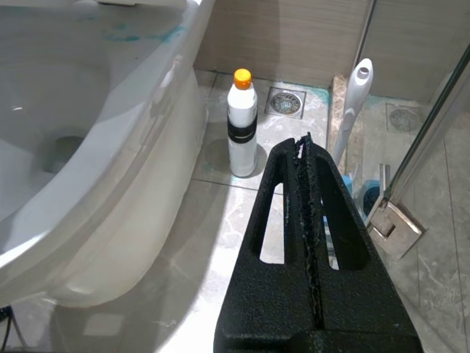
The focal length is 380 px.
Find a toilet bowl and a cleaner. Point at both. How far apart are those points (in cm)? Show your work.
Toilet bowl: at (30, 134), depth ≈ 63.2 cm
Cleaner: at (242, 123), depth ≈ 73.9 cm
Difference across the image ≈ 35.1 cm
Depth difference = 73.9 − 63.2 = 10.7 cm
Straight-line distance = √(difference across the image² + depth difference²) = √(35.1² + 10.7²) = 36.7 cm
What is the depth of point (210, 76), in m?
1.076
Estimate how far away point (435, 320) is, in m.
0.692
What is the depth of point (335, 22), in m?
0.893
